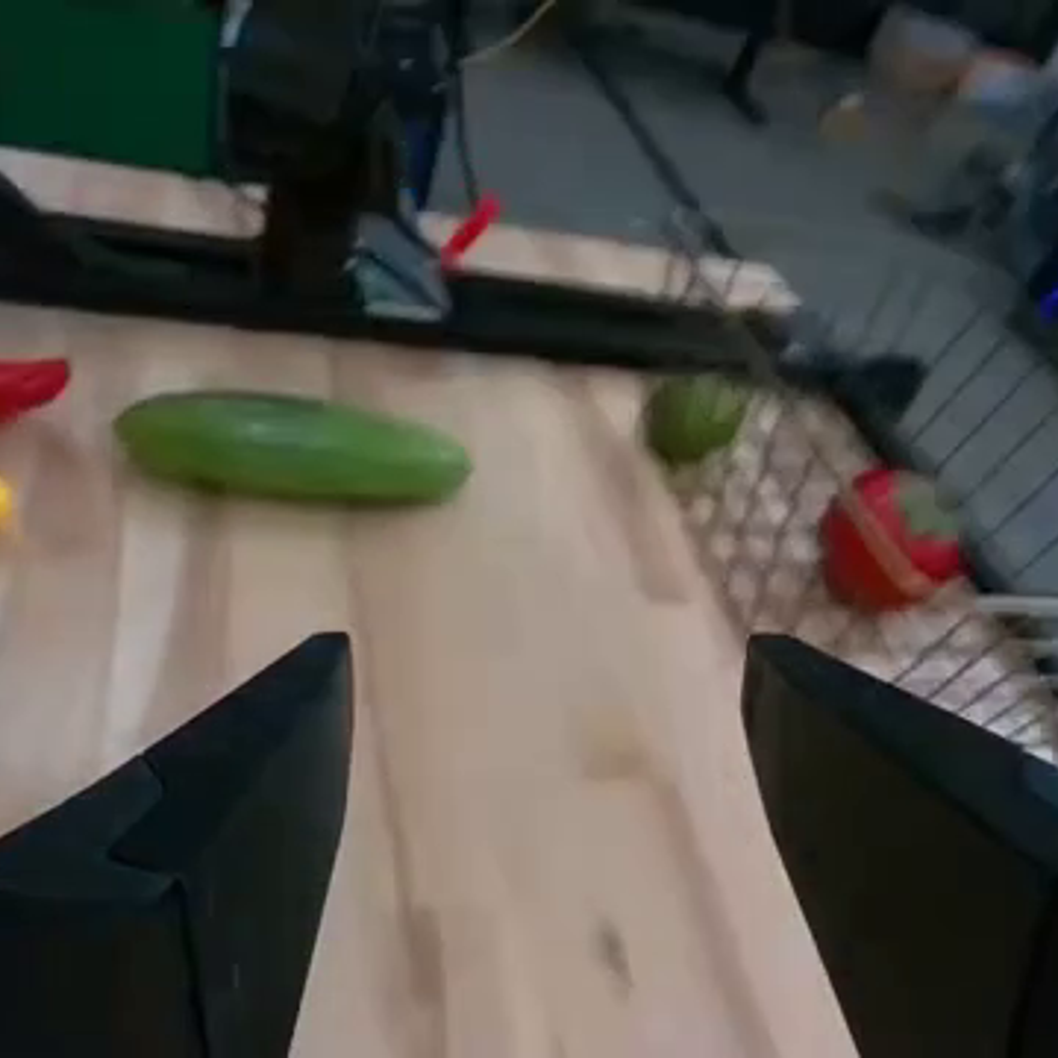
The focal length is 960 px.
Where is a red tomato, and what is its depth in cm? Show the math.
Position in the image: (903, 515)
Edge pixels: (825, 581), (940, 505)
Apparent span = √((940 − 825)² + (581 − 505)²) = 138 px
True span ≈ 6.7 cm
Depth = focal length × true span / apparent span = 960 × 6.7 / 138 = 46.6 cm
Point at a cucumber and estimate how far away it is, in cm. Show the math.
Position in the image: (230, 442)
Edge pixels: (115, 430), (469, 466)
Apparent span = √((469 − 115)² + (466 − 430)²) = 356 px
True span ≈ 16.3 cm
Depth = focal length × true span / apparent span = 960 × 16.3 / 356 = 44.0 cm
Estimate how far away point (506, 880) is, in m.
0.337
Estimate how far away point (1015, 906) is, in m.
0.062
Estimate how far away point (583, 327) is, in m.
0.619
